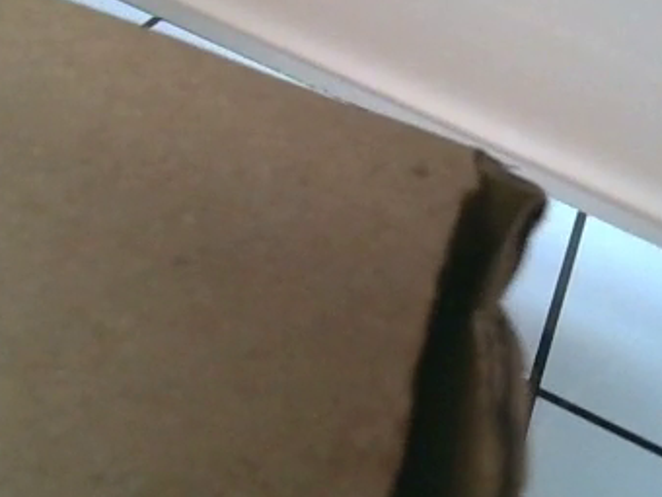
> At what distance from the camera does the spot at pixel column 538, row 14 appear? Reply in plain English.
The scene depth at the spot at pixel column 538, row 14 is 311 mm.
> Compare the depth of the spot at pixel column 550, row 429 and the spot at pixel column 442, row 92. Which is farther? Reply in plain English.
Of the spot at pixel column 550, row 429 and the spot at pixel column 442, row 92, the more distant from the viewpoint is the spot at pixel column 442, row 92.
> The spot at pixel column 661, row 295 vs the spot at pixel column 491, row 98, which is nearer the lens? Reply in plain English.
Comparing the spot at pixel column 661, row 295 with the spot at pixel column 491, row 98, the nearer to the camera is the spot at pixel column 661, row 295.
> In three-dimensional space, how far apart are the spot at pixel column 561, row 143 and the spot at pixel column 538, row 14? Reply in plain English.
From the spot at pixel column 561, row 143 to the spot at pixel column 538, row 14 it is 55 mm.
> What's the spatial distance between the spot at pixel column 442, row 92 and the spot at pixel column 661, row 295? Reply in plain English.
Measured point to point, the spot at pixel column 442, row 92 and the spot at pixel column 661, row 295 are 124 mm apart.
> Find the depth of the spot at pixel column 625, row 94. Reply in plain English.
The spot at pixel column 625, row 94 appears at a camera distance of 317 mm.
> How far away from the viewer does the spot at pixel column 561, row 143 sit? Reply in plain English.
The spot at pixel column 561, row 143 lies at roughly 331 mm from the camera.
